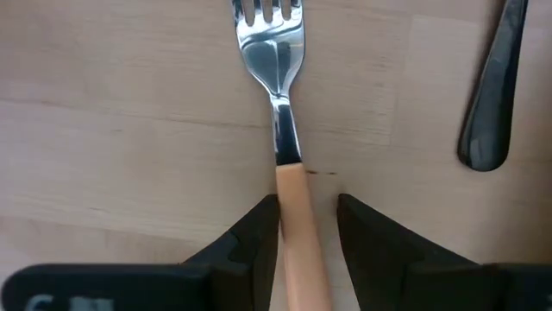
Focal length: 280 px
**Question:** depth of the fork at (278, 95)
A) 183 millimetres B) 92 millimetres C) 24 millimetres D) 47 millimetres
**Answer:** B) 92 millimetres

**Question:** depth of the spot at pixel (495, 106)
A) 90 millimetres B) 194 millimetres C) 19 millimetres D) 42 millimetres
**Answer:** A) 90 millimetres

**Question:** depth of the orange handle at (297, 233)
A) 96 millimetres B) 205 millimetres C) 441 millimetres
**Answer:** A) 96 millimetres

**Question:** depth of the spot at pixel (379, 204)
A) 375 millimetres B) 155 millimetres C) 241 millimetres D) 99 millimetres
**Answer:** D) 99 millimetres

**Question:** depth of the spot at pixel (26, 257)
A) 61 millimetres B) 112 millimetres
**Answer:** B) 112 millimetres

**Question:** depth of the spot at pixel (346, 294)
A) 170 millimetres B) 67 millimetres C) 271 millimetres D) 107 millimetres
**Answer:** D) 107 millimetres

**Question:** Depth of the spot at pixel (400, 16) from the viewer?
A) 87 millimetres B) 153 millimetres C) 49 millimetres
**Answer:** A) 87 millimetres

